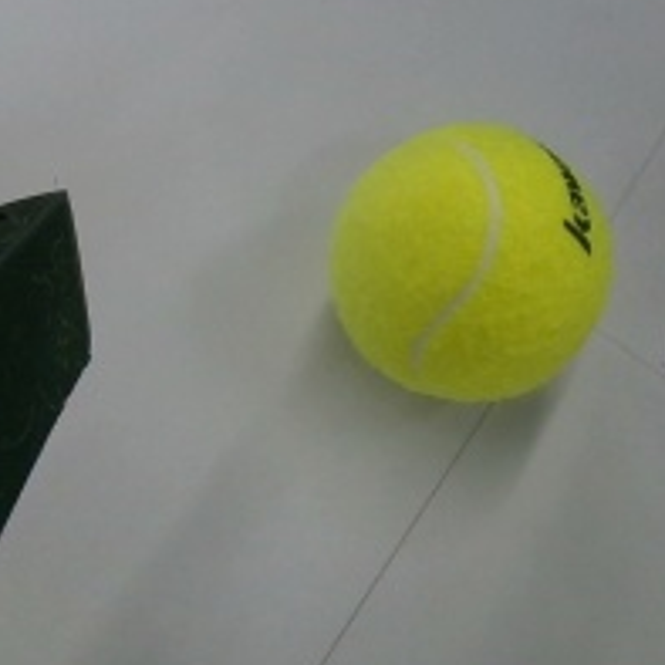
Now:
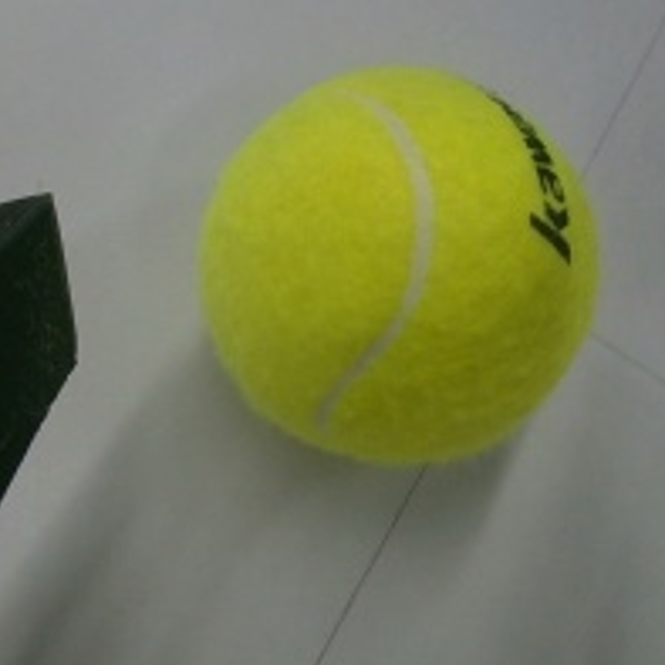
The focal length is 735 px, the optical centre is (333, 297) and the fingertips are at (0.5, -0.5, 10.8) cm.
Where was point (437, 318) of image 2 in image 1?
[500, 280]
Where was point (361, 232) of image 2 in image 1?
[452, 222]
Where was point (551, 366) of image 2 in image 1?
[576, 325]
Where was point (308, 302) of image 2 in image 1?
[415, 266]
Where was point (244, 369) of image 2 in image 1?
[364, 319]
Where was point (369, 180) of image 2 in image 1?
[459, 190]
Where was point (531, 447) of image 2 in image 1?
[560, 417]
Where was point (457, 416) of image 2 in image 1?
[510, 352]
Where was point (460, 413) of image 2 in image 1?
[512, 350]
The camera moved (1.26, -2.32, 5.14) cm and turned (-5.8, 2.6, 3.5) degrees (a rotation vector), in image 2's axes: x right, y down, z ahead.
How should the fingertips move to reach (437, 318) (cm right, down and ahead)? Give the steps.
Match in image 1: (500, 280)
Lens distortion: small
With the camera's turn undone = (500, 280) rotated by (5.8, -2.6, -3.5) degrees = (463, 196)
Disparity in y = 196 − 318 = -122 px
Pixels from centre = 196 − 297 = -101 px
Depth = (focal length × move down − pixels from centre × move ahead) ÷ disparity = (735 × (-2.32) − (-101) × 5.14) ÷ (-122) = (-1705.2 − (-519.14)) ÷ (-122) = -1186.06 ÷ (-122) = 9.7 cm
Right of the camera = (x − centre x) × depth ÷ focal length = (437 − 333) × 9.7 ÷ 735 = 1.4 cm
Down from the camera = (y − centre y) × depth ÷ focal length = (318 − 297) × 9.7 ÷ 735 = 0.3 cm
Offset = (right, down, depth) − fingertips = (1.4, 0.3, 9.7) − (0.5, -0.5, 10.8) = (0.9, 0.8, -1.1) cm
Between the fingers? yes
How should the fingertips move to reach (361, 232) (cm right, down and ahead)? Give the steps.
Match in image 1: (452, 222)
Lens distortion: small
With the camera's turn undone = (452, 222) rotated by (5.8, -2.6, -3.5) degrees = (413, 140)
Disparity in y = 140 − 232 = -92 px
Pixels from centre = 140 − 297 = -157 px
Depth = (focal length × move down − pixels from centre × move ahead) ÷ disparity = (735 × (-2.32) − (-157) × 5.14) ÷ (-92) = (-1705.2 − (-806.98)) ÷ (-92) = -898.22 ÷ (-92) = 9.8 cm
Right of the camera = (x − centre x) × depth ÷ focal length = (361 − 333) × 9.8 ÷ 735 = 0.4 cm
Down from the camera = (y − centre y) × depth ÷ focal length = (232 − 297) × 9.8 ÷ 735 = -0.9 cm
Offset = (right, down, depth) − fingertips = (0.4, -0.9, 9.8) − (0.5, -0.5, 10.8) = (-0.1, -0.4, -1.0) cm
Between the fingers? yes
